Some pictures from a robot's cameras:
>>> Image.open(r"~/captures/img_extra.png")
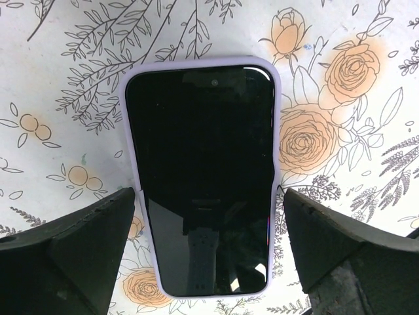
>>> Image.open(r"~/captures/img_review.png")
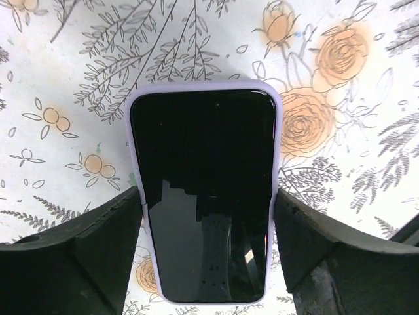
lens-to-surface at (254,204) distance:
5.5 inches.
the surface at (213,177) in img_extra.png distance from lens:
5.4 inches.
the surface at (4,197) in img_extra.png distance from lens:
5.9 inches.
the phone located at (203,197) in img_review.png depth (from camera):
5.4 inches.
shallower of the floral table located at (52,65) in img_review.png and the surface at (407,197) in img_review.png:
The floral table located at (52,65) in img_review.png.
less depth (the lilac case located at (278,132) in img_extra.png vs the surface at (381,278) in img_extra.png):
The surface at (381,278) in img_extra.png.
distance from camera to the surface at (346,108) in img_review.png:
5.8 inches.
